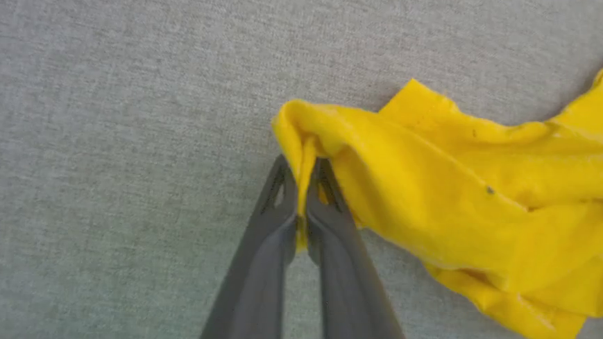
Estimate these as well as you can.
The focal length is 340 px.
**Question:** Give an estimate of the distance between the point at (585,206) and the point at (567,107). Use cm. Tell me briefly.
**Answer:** The direct distance between the point at (585,206) and the point at (567,107) works out to 4.9cm.

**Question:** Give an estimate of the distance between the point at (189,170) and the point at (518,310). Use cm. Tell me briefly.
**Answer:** The direct distance between the point at (189,170) and the point at (518,310) works out to 12.7cm.

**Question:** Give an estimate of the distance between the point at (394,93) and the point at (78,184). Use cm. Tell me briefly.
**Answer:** The direct distance between the point at (394,93) and the point at (78,184) works out to 11.8cm.

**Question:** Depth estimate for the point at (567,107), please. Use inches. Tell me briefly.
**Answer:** In this image, the depth of the point at (567,107) is roughly 6.0in.

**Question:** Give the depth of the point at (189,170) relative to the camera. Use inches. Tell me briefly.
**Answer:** The point at (189,170) appears at a camera distance of 4.5in.

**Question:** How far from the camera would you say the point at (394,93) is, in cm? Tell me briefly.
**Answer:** The depth of the point at (394,93) is 13.5cm.

